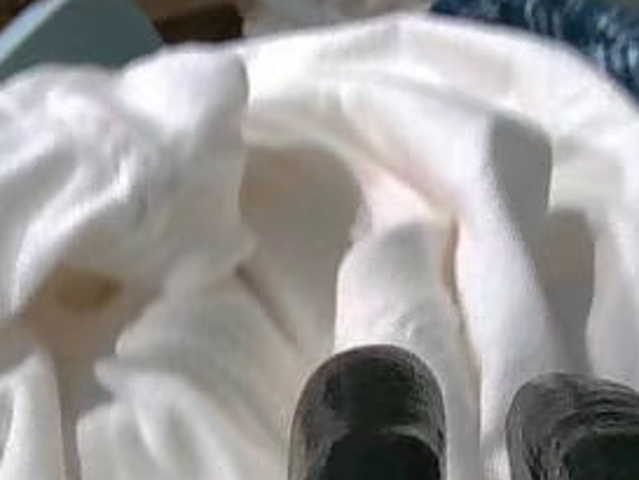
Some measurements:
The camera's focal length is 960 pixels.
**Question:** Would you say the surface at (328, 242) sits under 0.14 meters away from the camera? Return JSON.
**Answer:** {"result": false}

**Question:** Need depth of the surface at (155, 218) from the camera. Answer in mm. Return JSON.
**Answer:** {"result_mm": 179}

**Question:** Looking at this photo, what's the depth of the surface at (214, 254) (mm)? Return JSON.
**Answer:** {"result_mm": 189}

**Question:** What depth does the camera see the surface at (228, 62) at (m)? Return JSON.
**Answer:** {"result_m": 0.218}

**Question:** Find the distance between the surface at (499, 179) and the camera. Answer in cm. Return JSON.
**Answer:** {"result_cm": 17.4}

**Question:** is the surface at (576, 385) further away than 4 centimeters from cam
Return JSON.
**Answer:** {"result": true}

